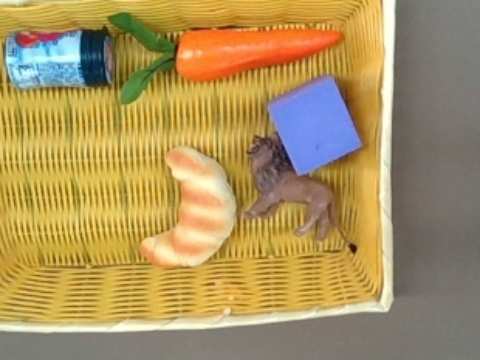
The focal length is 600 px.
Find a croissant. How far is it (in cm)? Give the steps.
Pixel: (208, 210)
Endpoints: (177, 266), (209, 159)
Span in pixels = √((209 − 177)² + (266 − 159)²) = 112 px
Real span ≈ 10.3 cm
Distance = focal length × real span / span in pixels = 600 × 10.3 / 112 = 55.2 cm
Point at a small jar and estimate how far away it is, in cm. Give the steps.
Pixel: (73, 58)
Endpoints: (5, 61), (112, 57)
Span in pixels = √((112 − 5)² + (61 − 57)²) = 107 px
Real span ≈ 8.4 cm
Distance = focal length × real span / span in pixels = 600 × 8.4 / 107 = 47.1 cm
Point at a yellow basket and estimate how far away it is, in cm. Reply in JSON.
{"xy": [53, 182], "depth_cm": 55.8}
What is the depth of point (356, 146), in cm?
49.2
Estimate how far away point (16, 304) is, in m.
0.552
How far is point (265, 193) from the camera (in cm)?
53.4
